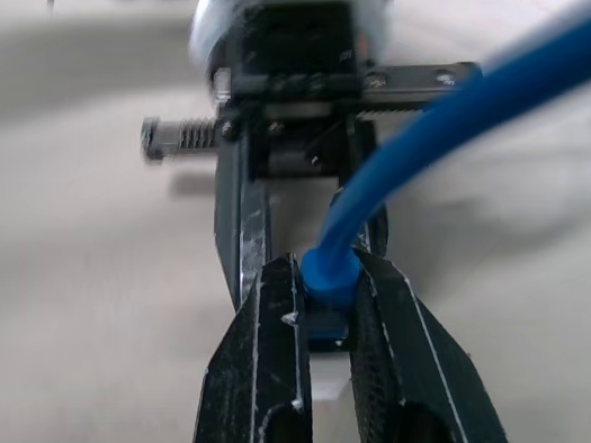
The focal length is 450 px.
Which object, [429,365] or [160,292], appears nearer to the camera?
[429,365]

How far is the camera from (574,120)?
0.188 meters

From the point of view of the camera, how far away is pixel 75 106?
17.7 cm

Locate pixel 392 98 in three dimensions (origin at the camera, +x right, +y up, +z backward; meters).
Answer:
(0.026, 0.034, -0.123)

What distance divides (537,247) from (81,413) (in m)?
0.146

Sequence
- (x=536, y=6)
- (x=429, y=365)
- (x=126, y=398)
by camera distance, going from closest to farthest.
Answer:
(x=429, y=365) → (x=126, y=398) → (x=536, y=6)

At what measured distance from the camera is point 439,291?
13.6 cm

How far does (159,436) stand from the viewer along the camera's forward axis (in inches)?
4.26

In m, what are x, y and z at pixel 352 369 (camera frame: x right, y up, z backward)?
(0.011, -0.028, -0.084)

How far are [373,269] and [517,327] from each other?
0.244 feet

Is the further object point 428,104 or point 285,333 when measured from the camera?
point 428,104

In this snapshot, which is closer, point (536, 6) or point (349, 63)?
point (349, 63)

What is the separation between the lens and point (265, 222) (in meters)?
0.114

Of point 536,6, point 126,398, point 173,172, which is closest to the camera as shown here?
point 126,398

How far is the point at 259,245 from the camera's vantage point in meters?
0.111

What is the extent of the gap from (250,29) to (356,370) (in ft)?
0.292

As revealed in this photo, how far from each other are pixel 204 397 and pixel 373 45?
0.112 metres

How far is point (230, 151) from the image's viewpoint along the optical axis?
0.123 metres

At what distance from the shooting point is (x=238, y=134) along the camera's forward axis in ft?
0.402

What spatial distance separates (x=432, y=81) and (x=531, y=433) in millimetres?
96

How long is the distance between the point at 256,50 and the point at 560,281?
0.116 metres

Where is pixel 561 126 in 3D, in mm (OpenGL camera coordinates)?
(110, 39, -186)

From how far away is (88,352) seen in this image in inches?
4.71
